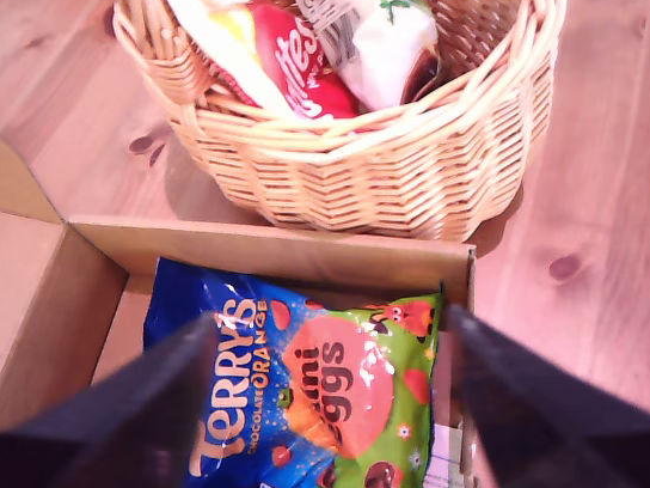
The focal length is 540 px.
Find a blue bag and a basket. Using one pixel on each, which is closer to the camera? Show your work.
Blue bag: pixel (305, 389), depth ≈ 24.5 cm
Basket: pixel (366, 159), depth ≈ 20.3 cm
Comparison: 20.3 < 24.5
Closer to the camera: basket
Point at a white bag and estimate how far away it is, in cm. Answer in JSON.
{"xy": [371, 10], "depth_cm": 22.2}
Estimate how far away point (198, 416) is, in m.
0.119
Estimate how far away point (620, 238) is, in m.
0.281
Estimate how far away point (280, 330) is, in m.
0.261
